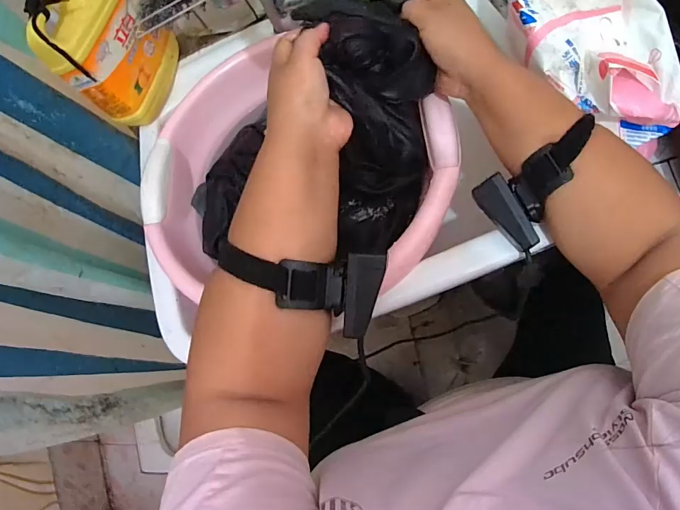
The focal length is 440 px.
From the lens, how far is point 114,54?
0.415 m

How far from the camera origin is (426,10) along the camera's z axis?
1.059 feet

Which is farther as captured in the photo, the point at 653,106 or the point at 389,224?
the point at 389,224

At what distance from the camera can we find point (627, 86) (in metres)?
0.295

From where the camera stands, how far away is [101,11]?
37.7 centimetres

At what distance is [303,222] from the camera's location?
0.326 m

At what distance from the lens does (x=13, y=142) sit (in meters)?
0.363

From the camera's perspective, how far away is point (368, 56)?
36.0 centimetres

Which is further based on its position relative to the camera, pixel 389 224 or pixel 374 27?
pixel 389 224

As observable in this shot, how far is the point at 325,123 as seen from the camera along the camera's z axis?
0.334m

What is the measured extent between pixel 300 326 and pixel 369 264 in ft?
0.233

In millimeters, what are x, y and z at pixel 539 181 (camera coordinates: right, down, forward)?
(159, -56, 317)

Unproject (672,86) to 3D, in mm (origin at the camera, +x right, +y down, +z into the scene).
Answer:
(329, -157, 311)

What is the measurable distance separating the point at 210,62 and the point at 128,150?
0.162 metres

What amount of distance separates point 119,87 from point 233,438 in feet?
1.348

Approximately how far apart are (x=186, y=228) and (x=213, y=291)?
188mm

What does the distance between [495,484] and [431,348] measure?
3.164 feet

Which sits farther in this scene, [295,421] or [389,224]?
[389,224]

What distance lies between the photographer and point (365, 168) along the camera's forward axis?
41.5cm

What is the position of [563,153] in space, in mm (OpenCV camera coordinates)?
(172, -75, 296)

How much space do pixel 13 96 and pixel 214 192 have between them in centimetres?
26.6
